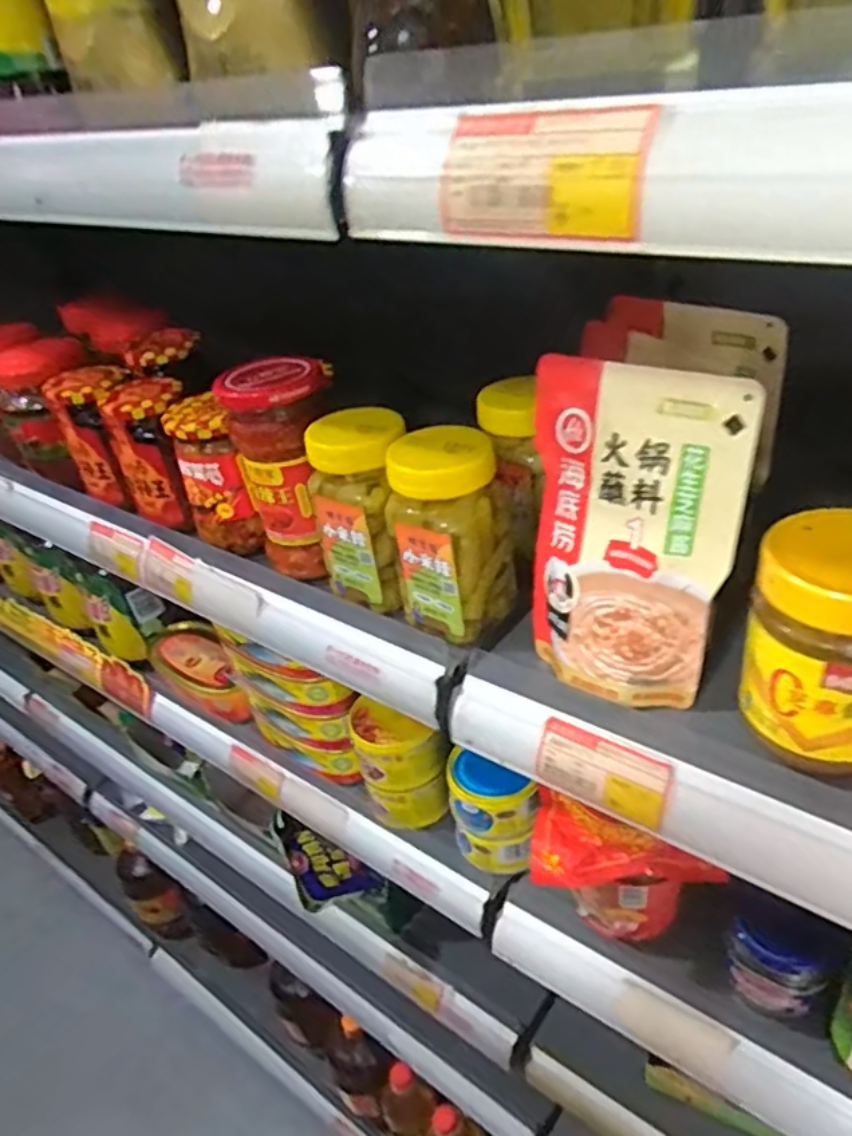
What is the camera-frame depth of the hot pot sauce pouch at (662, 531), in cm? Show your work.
Edges: (647, 365), (647, 707)
Physical size across the line of sight ≈ 17.0 cm
Size in pixels = 707 - 365 = 342 px
Focal length ≈ 760 px
Distance = focal length * physical size / size in pixels = 760 * 17.0 / 342 = 37.8 cm
